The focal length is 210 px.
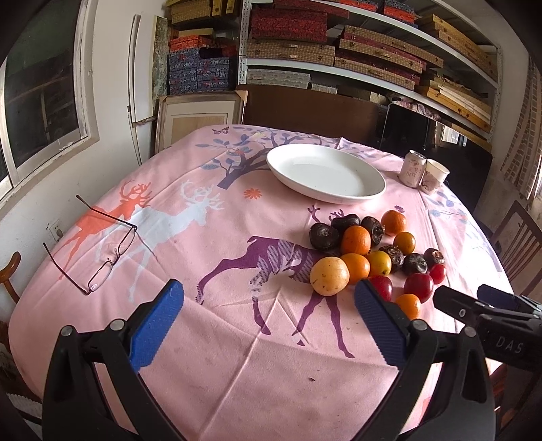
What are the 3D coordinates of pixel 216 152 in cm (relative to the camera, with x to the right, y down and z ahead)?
(-13.2, -17.8, 49.5)

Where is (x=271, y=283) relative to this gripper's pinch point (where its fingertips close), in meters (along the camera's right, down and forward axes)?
(0.004, 0.033, 0.098)

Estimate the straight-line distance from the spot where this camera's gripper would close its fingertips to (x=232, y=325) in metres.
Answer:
0.090

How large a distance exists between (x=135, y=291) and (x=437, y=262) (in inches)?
16.26

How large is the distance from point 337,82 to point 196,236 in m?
1.399

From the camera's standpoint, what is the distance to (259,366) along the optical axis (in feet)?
0.499

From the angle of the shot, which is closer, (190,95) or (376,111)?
(376,111)

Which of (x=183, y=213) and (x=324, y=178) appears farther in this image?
(x=324, y=178)

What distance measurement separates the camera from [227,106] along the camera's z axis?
1138 mm

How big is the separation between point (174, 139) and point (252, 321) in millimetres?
1421

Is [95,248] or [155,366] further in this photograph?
[95,248]

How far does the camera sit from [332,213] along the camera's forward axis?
13.24 inches

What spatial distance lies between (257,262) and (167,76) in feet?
5.466

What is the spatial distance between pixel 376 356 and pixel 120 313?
10.71 inches

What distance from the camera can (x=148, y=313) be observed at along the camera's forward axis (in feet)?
0.241

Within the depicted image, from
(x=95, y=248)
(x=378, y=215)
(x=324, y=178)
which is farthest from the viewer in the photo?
(x=324, y=178)

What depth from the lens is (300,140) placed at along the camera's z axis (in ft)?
1.987

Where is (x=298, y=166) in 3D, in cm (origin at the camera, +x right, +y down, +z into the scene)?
(6.8, -13.1, 46.5)

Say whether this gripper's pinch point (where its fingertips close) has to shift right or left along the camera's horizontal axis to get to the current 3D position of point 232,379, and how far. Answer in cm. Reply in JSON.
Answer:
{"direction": "left", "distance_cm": 3.1}

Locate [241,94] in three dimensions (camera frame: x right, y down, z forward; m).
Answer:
(-0.169, -0.786, 1.095)

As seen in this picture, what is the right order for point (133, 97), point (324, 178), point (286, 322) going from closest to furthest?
point (286, 322) < point (324, 178) < point (133, 97)

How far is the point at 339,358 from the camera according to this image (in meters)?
0.159

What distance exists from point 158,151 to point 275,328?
1522 millimetres

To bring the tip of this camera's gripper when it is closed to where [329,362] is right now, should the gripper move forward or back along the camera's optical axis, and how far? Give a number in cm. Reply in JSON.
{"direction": "forward", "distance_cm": 2.5}

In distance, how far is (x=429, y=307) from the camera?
0.646 ft

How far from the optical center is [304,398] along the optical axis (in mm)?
128

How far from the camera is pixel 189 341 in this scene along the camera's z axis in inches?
6.44
